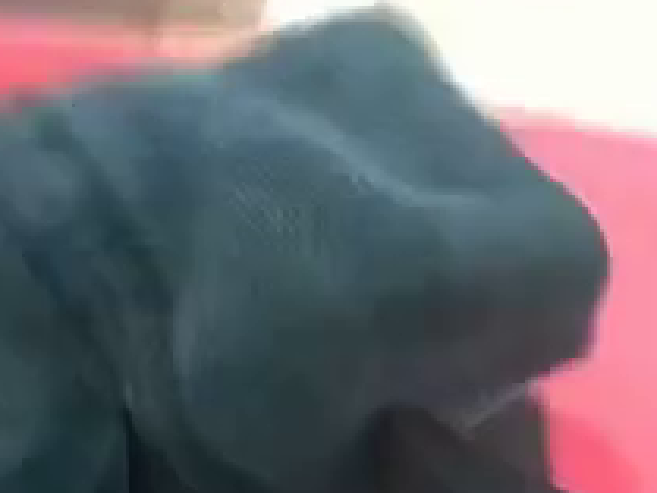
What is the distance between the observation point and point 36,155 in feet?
0.365

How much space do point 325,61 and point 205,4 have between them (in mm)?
112

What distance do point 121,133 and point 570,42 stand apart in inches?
5.62

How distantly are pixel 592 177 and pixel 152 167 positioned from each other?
0.058 meters

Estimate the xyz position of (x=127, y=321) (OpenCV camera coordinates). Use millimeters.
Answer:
(-21, 8, 104)

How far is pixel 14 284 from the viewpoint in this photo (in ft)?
0.347

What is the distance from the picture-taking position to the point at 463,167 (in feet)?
0.380

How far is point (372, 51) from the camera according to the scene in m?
0.125

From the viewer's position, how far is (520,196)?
0.114 metres

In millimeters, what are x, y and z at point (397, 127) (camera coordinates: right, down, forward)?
(7, -13, 118)

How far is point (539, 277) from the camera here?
11.0cm

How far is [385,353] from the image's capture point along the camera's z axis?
104 millimetres

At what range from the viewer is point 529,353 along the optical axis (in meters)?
0.113

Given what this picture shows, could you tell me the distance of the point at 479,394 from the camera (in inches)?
4.39

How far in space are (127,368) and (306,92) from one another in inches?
1.55

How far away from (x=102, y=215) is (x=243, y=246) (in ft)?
0.053

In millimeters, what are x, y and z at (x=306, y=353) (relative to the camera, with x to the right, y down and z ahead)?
(-3, 11, 101)

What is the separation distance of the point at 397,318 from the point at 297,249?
12mm
